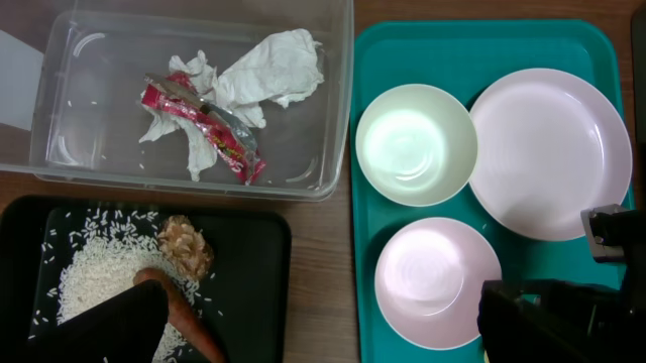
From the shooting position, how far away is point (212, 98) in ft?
1.103

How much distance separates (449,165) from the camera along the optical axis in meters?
0.347

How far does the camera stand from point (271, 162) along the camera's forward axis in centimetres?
35.1

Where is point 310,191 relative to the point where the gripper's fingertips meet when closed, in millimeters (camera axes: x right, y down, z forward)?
(-13, -25, 238)

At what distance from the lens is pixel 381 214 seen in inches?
13.90

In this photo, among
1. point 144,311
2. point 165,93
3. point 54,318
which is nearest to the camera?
point 144,311

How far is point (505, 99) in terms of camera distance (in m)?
0.366

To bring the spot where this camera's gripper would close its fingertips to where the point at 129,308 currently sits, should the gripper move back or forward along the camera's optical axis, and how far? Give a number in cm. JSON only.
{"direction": "back", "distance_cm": 1.7}

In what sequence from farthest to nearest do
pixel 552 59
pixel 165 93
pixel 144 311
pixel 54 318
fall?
pixel 552 59 → pixel 54 318 → pixel 165 93 → pixel 144 311

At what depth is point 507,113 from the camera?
367 mm

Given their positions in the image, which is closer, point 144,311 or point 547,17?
point 144,311

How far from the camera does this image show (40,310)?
329 mm

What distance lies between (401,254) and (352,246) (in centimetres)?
5.1

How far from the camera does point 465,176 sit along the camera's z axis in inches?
12.67

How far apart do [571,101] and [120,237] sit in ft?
1.690

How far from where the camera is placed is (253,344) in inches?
13.16

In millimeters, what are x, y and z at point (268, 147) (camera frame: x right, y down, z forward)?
(-59, -37, 353)

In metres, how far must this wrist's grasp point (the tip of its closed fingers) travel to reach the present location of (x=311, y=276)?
0.259

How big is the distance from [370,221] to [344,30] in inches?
7.44

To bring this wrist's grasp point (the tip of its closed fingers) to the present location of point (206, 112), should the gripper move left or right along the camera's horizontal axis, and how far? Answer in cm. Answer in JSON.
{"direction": "left", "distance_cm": 10.8}

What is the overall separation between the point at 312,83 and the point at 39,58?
27.6 cm

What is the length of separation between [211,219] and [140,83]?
0.169 m

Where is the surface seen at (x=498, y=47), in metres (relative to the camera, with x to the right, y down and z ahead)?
(0.203, -0.157, 0.379)

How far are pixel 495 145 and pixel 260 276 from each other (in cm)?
29.2

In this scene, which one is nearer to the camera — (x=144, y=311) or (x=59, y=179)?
(x=144, y=311)

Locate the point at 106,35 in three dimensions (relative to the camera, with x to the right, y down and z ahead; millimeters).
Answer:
(-241, -163, 359)

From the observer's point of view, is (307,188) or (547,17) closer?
(307,188)
